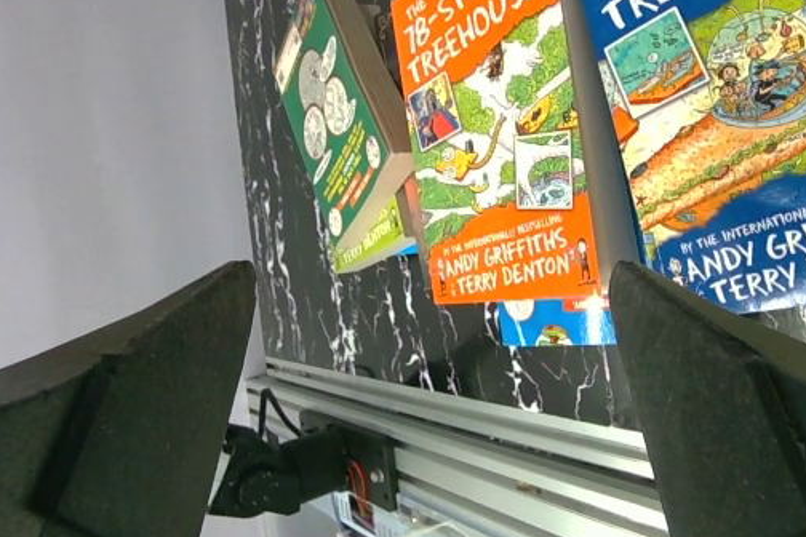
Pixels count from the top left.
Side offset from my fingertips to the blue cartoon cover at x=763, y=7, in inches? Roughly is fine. right 5 inches
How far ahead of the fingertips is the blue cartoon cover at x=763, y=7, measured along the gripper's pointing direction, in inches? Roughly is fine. approx. 5 inches
